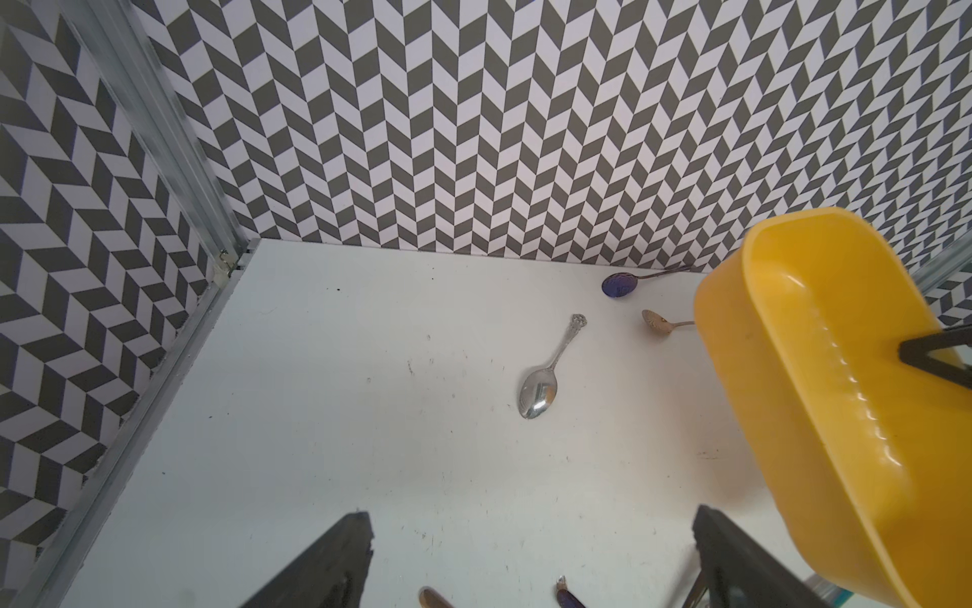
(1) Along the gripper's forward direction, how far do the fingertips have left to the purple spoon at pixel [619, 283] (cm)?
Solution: 40.7
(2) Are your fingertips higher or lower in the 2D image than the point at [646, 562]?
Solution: higher
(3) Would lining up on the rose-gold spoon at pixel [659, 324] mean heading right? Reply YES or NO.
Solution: YES
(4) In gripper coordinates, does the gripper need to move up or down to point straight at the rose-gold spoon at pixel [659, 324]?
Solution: down
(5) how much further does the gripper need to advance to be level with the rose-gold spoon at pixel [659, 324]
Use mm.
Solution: 351
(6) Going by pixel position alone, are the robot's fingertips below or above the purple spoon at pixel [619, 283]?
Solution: below
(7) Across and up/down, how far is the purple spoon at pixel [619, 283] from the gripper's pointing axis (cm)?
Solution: 15.4 right, 8.6 down
